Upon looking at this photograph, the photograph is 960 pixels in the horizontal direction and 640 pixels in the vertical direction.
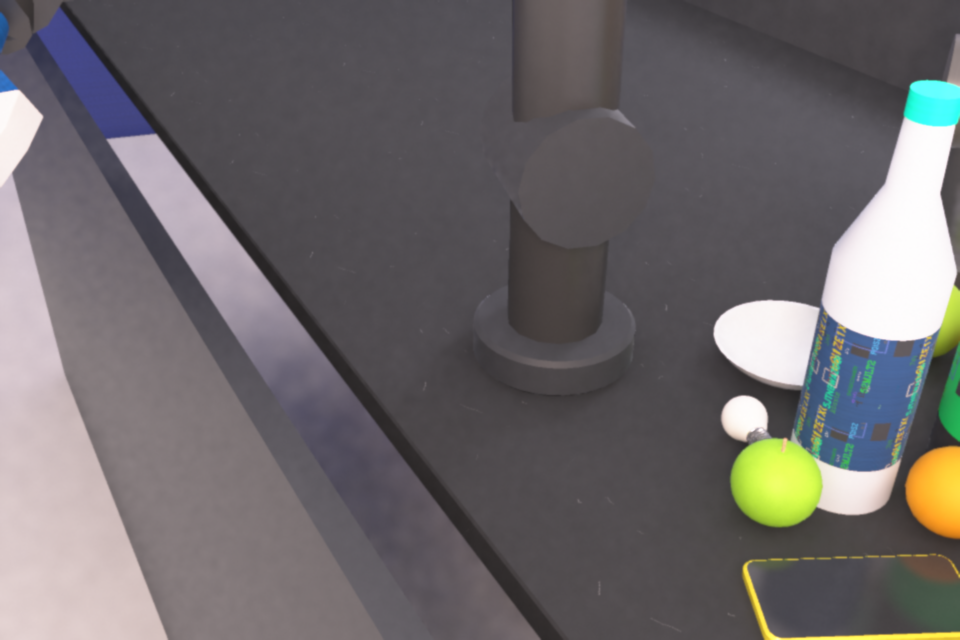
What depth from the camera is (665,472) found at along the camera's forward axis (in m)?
0.775

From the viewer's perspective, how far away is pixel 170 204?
2933mm

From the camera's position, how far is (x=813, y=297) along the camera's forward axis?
3.229 ft

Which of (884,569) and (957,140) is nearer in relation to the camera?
(884,569)

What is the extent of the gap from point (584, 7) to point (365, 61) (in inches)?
34.40

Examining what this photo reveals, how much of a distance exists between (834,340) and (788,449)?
8.3 cm

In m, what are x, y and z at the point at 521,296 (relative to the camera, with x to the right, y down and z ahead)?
(0.034, -0.019, 0.845)

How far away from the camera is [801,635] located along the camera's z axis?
25.13 inches

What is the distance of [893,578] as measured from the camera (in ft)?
2.224

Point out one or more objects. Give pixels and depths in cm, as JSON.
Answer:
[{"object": "bowl", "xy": [769, 340], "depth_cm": 91.6}, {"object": "bulb", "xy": [745, 420], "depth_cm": 78.4}]

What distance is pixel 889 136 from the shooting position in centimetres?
130.8

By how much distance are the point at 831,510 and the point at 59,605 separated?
4.586ft

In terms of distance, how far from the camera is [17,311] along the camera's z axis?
8.078 ft

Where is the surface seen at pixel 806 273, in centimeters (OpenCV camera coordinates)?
(32.1, -4.6, 102.2)

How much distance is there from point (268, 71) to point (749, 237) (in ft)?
2.497

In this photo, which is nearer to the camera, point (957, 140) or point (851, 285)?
point (851, 285)

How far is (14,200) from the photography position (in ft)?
9.670

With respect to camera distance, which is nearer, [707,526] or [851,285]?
[851,285]
